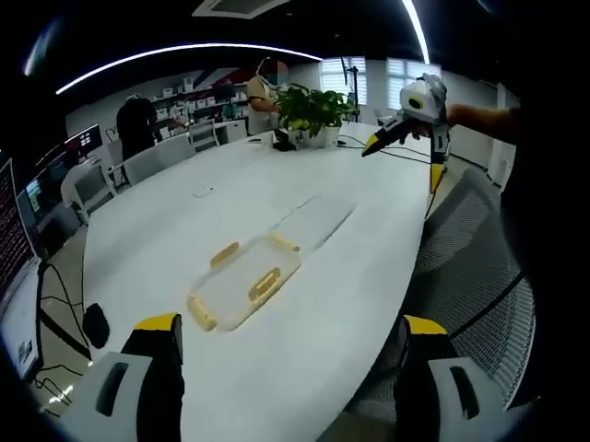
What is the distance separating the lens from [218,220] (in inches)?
17.13

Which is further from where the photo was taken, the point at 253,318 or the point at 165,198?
the point at 165,198

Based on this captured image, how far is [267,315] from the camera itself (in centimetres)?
24.5

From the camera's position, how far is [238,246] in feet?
1.081

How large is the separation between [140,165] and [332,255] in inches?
44.64

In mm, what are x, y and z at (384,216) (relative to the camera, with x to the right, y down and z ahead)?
(211, -24, 409)

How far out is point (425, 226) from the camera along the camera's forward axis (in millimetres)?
393

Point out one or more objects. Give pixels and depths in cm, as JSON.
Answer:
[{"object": "white table", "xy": [313, 331], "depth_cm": 22.2}]

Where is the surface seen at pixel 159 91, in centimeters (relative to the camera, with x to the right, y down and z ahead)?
(-383.0, -391.0, 356.6)

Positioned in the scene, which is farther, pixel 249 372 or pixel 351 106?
pixel 351 106

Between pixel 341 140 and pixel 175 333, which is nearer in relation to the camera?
pixel 175 333

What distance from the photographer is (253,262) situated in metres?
0.324

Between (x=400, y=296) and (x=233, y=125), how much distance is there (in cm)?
371.7

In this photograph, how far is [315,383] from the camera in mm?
167

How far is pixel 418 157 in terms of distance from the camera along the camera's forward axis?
79.5 centimetres

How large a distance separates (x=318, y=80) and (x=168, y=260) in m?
6.824

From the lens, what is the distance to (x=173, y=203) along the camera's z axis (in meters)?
0.540

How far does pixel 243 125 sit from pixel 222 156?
9.526 feet
